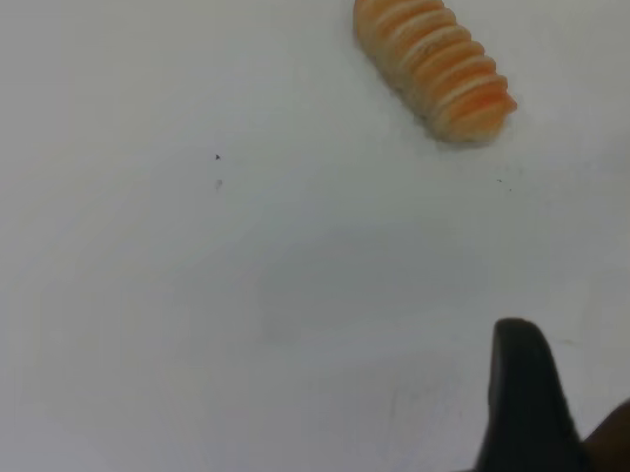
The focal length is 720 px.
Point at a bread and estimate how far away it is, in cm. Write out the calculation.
Position in the image: (427, 56)
Endpoints: (397, 90), (466, 29)
Size in the image = √((466 − 397)² + (90 − 29)²) = 92 px
True size ≈ 6.0 cm
Depth = focal length × true size ÷ size in the image = 720 × 6.0 ÷ 92 = 47.0 cm
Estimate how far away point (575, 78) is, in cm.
51.9
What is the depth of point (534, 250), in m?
0.45
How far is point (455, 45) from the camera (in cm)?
46.9
